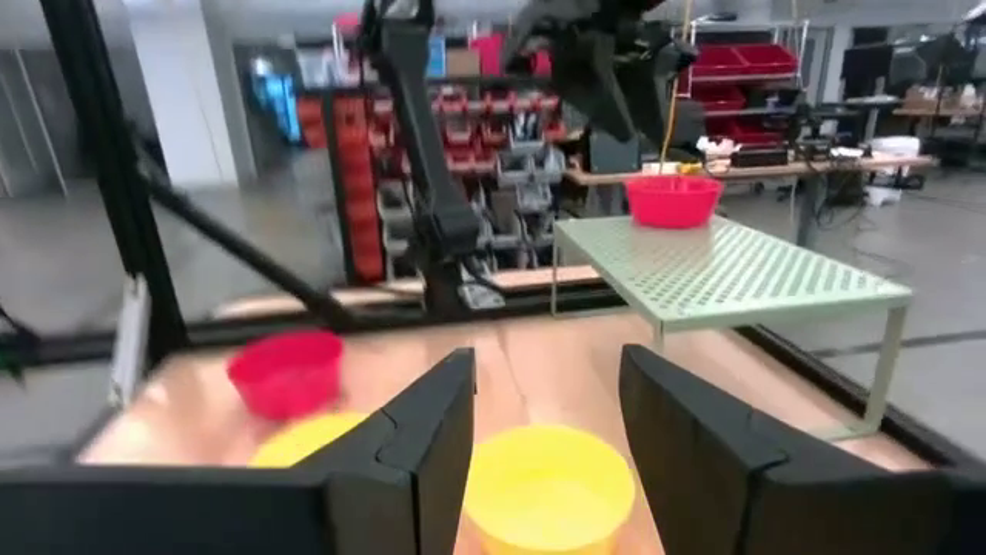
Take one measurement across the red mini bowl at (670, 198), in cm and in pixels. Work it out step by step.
True size: about 10.3 cm
Opposite edges: (629, 202), (717, 202)
Size in the image = 717 - 629 = 88 px
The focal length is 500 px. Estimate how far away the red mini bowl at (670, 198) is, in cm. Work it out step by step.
Distance from the camera = focal length * true size / size in the image = 500 * 10.3 / 88 = 58.5 cm
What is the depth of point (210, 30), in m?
4.213
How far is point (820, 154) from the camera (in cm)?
248.8
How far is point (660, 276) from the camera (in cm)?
45.0
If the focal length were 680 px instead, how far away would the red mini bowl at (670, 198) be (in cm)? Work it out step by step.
Distance from the camera = focal length * true size / size in the image = 680 * 10.3 / 88 = 79.6 cm
